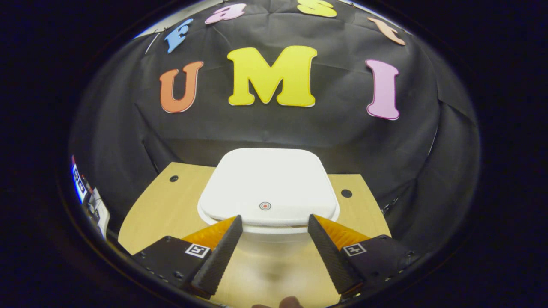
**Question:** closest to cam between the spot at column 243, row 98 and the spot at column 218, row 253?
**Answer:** The spot at column 218, row 253

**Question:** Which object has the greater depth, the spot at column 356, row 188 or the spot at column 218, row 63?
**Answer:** The spot at column 356, row 188

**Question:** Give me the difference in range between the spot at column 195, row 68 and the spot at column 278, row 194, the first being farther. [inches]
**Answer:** 8.4 inches

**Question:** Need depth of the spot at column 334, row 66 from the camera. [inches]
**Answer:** 14.2 inches

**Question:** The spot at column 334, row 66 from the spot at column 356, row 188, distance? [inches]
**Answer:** 23.9 inches

